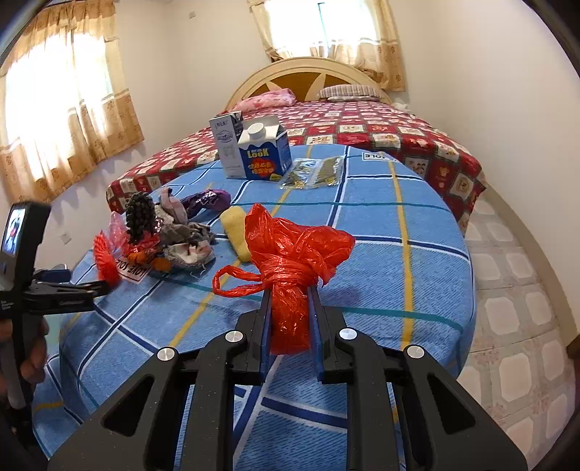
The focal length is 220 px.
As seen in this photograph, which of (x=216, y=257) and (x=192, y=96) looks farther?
(x=192, y=96)

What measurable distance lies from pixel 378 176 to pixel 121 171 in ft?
7.431

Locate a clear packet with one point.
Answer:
[315,174]

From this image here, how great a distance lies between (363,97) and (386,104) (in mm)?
226

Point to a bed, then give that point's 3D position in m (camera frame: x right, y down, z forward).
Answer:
(362, 126), at (0.240, -0.351, 0.619)

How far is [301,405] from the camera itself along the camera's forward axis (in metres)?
0.095

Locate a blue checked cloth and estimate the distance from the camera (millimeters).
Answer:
(381, 253), 183 millimeters

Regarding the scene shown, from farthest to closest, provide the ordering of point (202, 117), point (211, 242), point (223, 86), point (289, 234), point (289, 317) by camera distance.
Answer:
point (202, 117)
point (223, 86)
point (211, 242)
point (289, 234)
point (289, 317)

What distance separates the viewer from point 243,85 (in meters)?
2.135

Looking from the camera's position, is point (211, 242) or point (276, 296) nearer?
point (276, 296)

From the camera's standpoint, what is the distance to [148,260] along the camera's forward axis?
0.222 m

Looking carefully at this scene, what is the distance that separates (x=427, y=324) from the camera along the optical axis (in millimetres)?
119

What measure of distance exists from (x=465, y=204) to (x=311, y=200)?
586 mm

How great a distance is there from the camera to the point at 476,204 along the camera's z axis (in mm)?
1190

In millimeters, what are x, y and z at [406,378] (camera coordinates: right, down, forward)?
(38, 44, 53)

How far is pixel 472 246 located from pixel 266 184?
118.8cm

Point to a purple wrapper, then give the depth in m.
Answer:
(206,201), 0.288 m

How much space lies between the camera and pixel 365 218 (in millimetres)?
232

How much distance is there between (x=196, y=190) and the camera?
394 millimetres

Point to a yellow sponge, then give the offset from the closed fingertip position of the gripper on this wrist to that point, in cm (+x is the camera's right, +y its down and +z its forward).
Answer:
[236,232], offset (-5.3, -4.3, 9.6)

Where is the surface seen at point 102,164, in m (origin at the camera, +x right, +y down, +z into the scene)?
(-1.656, -0.659, 1.425)

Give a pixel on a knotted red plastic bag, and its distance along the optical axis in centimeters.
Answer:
(290, 253), 12.3 centimeters

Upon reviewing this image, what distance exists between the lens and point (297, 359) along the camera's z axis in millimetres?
121
